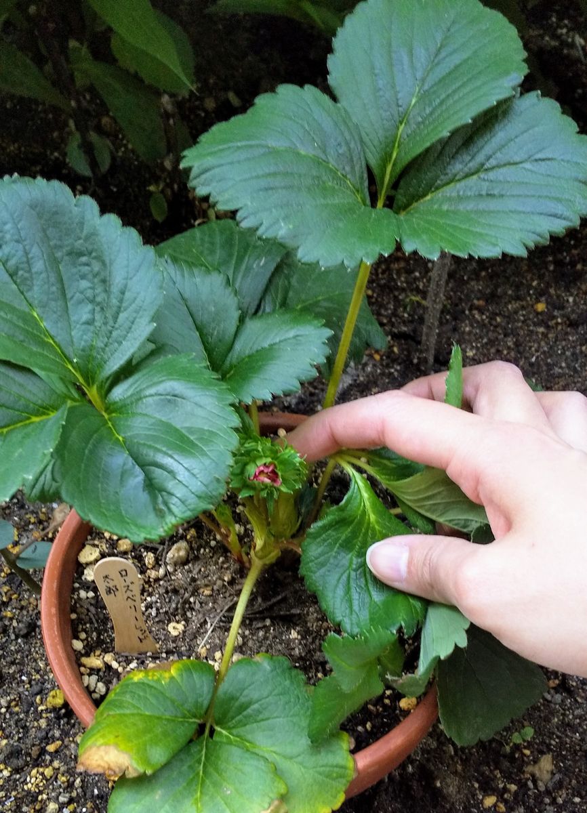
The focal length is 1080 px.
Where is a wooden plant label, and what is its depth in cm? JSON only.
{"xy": [123, 604], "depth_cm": 41.9}
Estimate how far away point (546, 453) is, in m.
0.348
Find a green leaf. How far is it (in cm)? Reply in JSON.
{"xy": [294, 177], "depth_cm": 36.6}
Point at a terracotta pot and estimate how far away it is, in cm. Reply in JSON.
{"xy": [83, 702], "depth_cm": 40.7}
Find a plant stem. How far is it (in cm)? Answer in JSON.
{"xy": [234, 633], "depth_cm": 40.8}
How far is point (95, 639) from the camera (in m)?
0.452
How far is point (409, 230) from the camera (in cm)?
36.0
